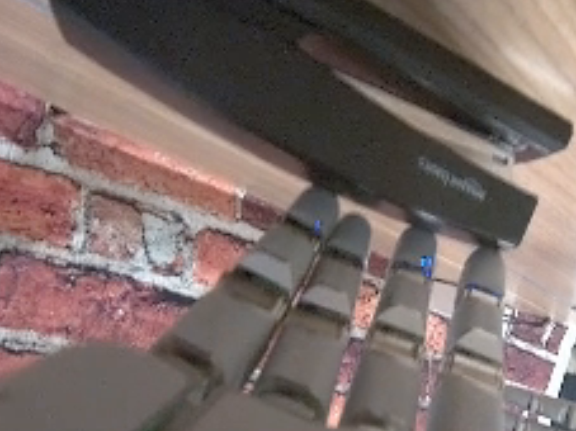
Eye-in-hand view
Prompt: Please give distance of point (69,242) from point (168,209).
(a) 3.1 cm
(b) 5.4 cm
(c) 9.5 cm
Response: c

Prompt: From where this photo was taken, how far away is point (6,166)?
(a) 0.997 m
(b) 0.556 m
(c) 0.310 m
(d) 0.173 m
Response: b

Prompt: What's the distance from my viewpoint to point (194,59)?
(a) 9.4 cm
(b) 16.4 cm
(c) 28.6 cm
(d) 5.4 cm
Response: b

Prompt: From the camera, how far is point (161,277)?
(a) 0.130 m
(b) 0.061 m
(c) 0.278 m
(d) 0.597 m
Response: d

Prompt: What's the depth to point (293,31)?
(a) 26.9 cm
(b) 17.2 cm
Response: b

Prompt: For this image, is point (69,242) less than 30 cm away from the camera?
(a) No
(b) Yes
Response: a

